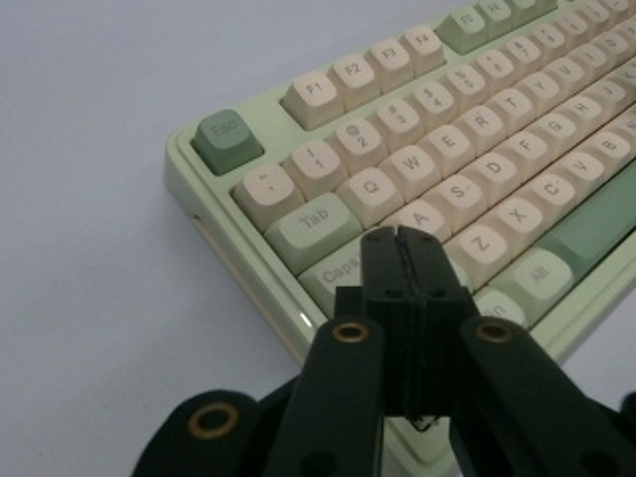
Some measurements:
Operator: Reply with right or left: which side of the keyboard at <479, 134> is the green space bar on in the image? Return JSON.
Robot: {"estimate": "right"}
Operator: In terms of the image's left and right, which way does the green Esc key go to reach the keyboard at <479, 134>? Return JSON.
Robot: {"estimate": "right"}
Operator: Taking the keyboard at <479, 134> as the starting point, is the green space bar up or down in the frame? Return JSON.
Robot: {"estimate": "down"}
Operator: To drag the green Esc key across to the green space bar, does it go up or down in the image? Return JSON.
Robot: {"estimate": "down"}
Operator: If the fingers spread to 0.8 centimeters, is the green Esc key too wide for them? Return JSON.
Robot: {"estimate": true}
